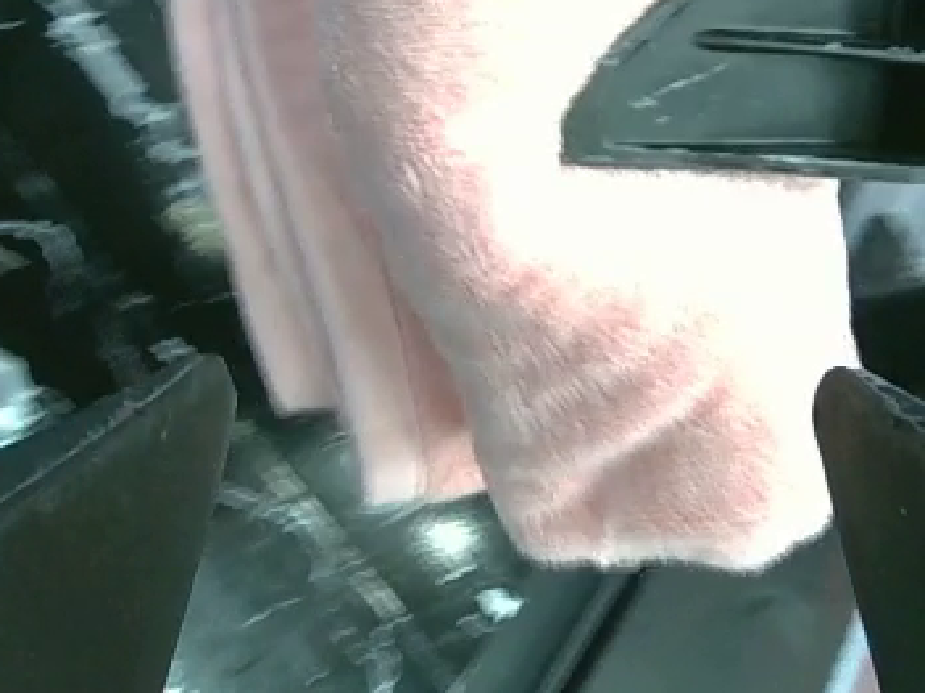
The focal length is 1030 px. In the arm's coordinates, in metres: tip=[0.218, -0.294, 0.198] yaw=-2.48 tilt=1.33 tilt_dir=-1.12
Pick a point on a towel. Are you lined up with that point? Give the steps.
Towel: at (562, 301)
Spot straight below the gripper: (73, 521)
Offset right in the image ~ 0.021 m
Offset up in the image ~ 0.023 m
Image right, in the arm's axes = (cos(yaw), sin(yaw)) = (cos(-2.48), sin(-2.48)) = (-0.789, -0.614)
Image up, in the arm's axes = (-sin(yaw), cos(yaw)) = (0.614, -0.789)
Move = offset right * image right + offset up * image up = 0.021 * (-0.789, -0.614) + 0.023 * (0.614, -0.789) = (-0.002, -0.031) m
New position = tip + move = (0.218, -0.294) + (-0.002, -0.031) = (0.216, -0.325) m
Length of the move = sqrt((-0.002)**2 + (-0.031)**2) = 0.031 m
Lined up (within 0.02 m)? 0.031 >= 0.02, so no
